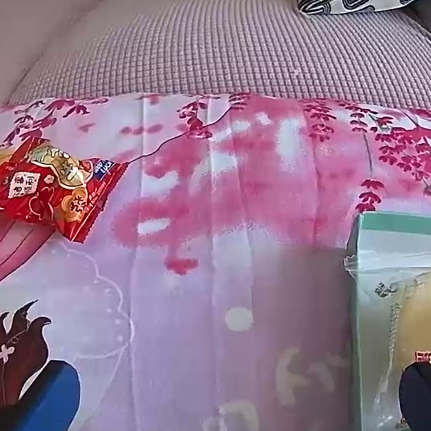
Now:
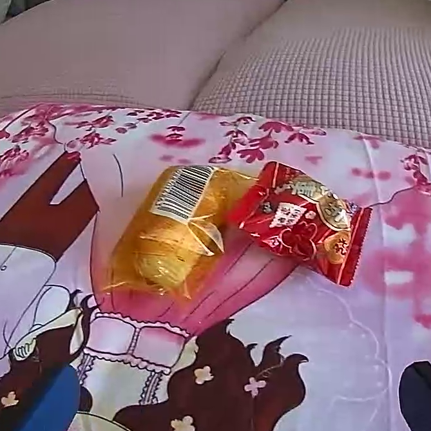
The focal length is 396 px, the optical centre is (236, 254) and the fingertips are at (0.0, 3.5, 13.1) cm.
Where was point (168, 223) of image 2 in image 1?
out of view
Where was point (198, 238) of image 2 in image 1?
out of view
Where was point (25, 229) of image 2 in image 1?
out of view
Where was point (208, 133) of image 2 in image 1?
[2, 123]
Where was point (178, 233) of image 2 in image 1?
out of view
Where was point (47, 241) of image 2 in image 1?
out of view
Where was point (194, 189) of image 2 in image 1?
out of view
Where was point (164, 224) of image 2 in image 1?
out of view
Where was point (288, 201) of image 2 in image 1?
[23, 170]
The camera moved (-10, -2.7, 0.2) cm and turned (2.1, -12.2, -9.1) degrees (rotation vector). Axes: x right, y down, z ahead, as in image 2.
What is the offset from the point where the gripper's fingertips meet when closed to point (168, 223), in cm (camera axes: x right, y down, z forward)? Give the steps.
In image 1: out of view, so can't triangulate
Estimated depth ≈ 21.9 cm
Right of the camera = (x - centre x) × depth / focal length = (168 - 236) × 21.9 / 396 = -3.8 cm
Down from the camera = (y - centre y) × depth / focal length = (223 - 254) × 21.9 / 396 = -1.7 cm
Offset = (right, down, depth) - fingertips = (-3.8, -1.7, 21.9) - (0.0, 3.5, 13.1) = (-3.8, -5.2, 8.8) cm
Would closing now pinch that exact spot? no
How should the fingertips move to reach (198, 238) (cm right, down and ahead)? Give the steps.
In image 1: out of view, so can't triangulate
Estimated depth ≈ 22.6 cm
Right of the camera = (x - centre x) × depth / focal length = (198 - 236) × 22.6 / 396 = -2.2 cm
Down from the camera = (y - centre y) × depth / focal length = (238 - 254) × 22.6 / 396 = -0.9 cm
Offset = (right, down, depth) - fingertips = (-2.2, -0.9, 22.6) - (0.0, 3.5, 13.1) = (-2.2, -4.4, 9.5) cm
Would closing now pinch that exact spot? no
